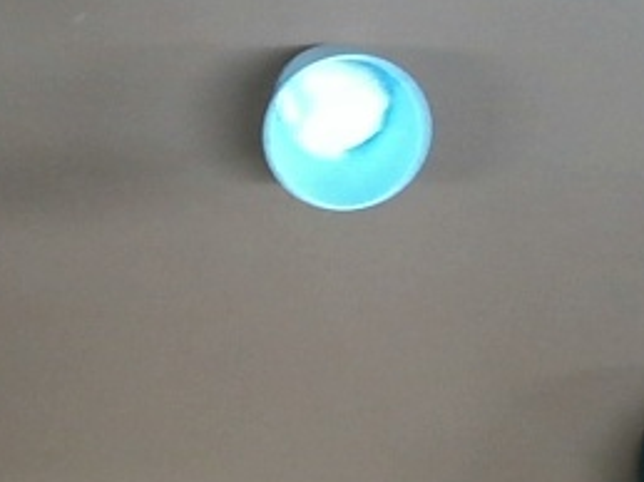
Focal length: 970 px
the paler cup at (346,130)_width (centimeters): 8.5
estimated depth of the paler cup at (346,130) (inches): 20.6
